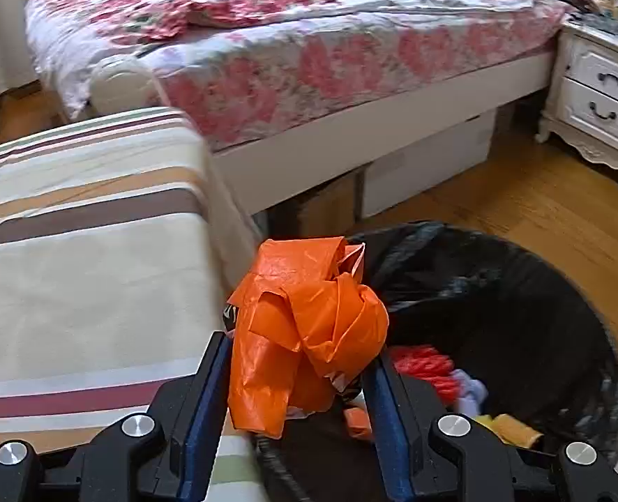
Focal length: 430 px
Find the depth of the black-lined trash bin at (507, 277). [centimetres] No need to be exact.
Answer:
34 cm.
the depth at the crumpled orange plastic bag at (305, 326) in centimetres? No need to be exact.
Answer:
10 cm.
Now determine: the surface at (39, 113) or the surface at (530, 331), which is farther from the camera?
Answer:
The surface at (39, 113).
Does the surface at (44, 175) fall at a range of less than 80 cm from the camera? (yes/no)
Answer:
Yes.
